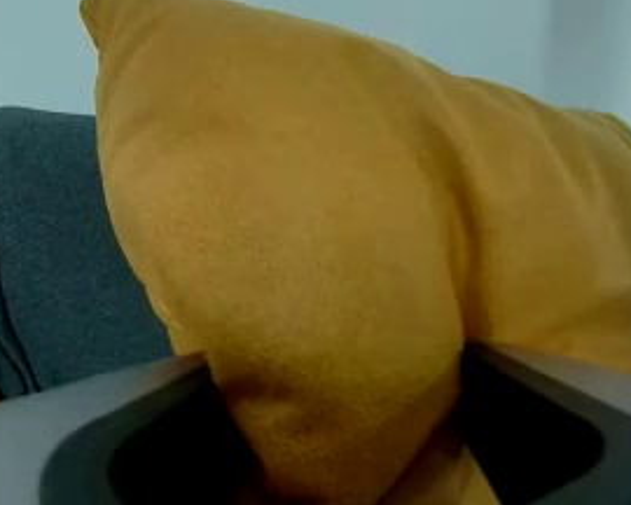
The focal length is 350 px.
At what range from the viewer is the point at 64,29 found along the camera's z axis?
268mm

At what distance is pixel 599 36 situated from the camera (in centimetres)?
37.7

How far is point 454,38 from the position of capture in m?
0.346

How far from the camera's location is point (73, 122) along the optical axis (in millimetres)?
256

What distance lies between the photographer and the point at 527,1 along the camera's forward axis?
32.5 cm

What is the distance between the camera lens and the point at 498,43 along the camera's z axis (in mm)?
358

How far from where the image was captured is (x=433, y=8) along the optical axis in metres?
0.316
